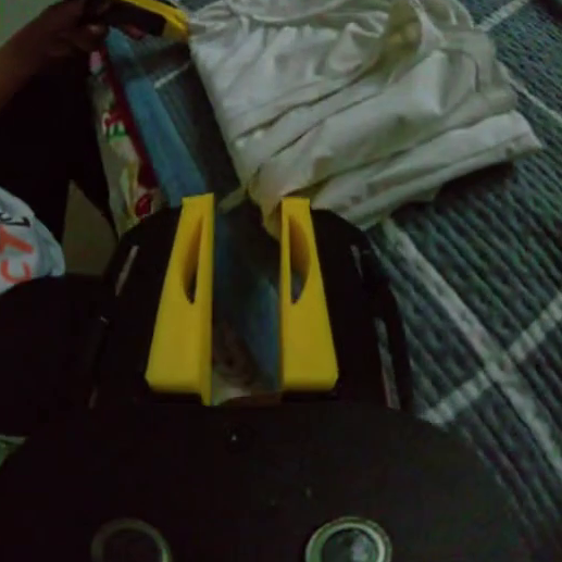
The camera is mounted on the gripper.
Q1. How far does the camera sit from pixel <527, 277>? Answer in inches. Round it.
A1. 6in

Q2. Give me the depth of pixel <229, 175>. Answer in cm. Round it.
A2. 20cm

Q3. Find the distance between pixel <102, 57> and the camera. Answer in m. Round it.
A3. 0.32m

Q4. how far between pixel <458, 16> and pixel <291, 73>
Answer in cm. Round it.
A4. 15cm

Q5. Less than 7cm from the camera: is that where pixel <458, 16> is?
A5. no

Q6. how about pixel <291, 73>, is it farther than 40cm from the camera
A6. no

